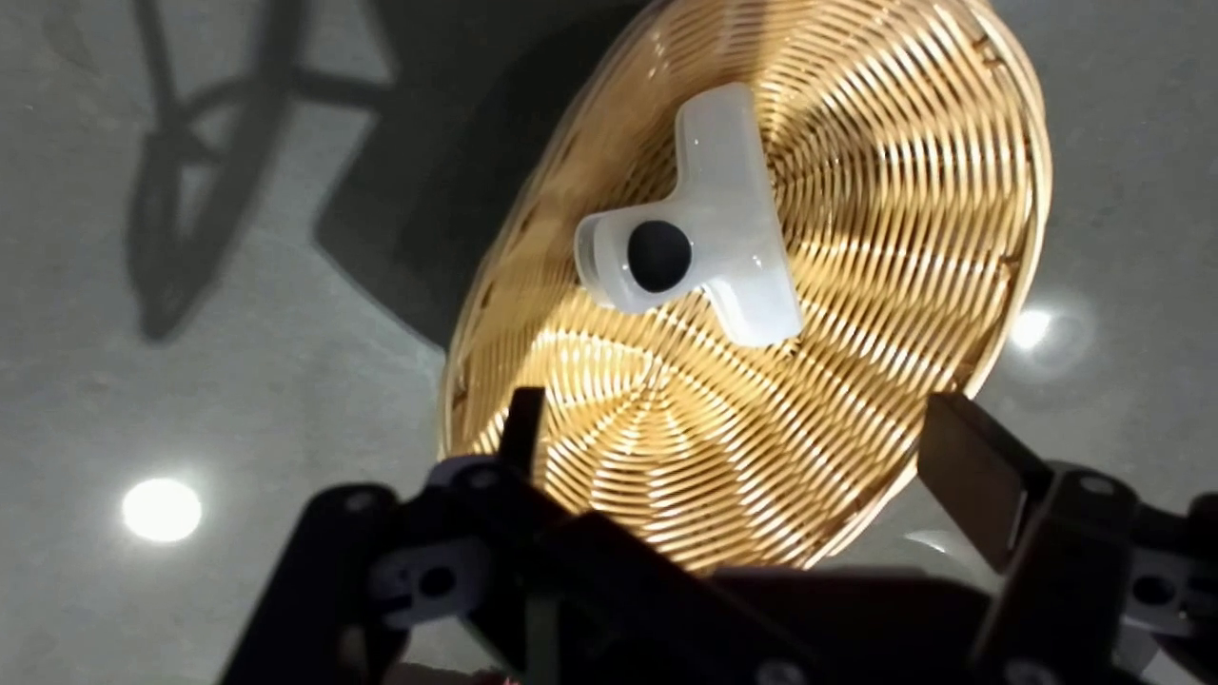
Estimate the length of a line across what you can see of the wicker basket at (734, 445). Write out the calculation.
Actual size ≈ 15.4 cm
Edge pixels: (547, 149), (994, 360)
Size in pixels = sqrt((994 - 547)^2 + (360 - 149)^2) = 494 px
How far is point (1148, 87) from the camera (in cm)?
26.7
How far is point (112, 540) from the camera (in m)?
0.270
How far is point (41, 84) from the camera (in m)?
0.218
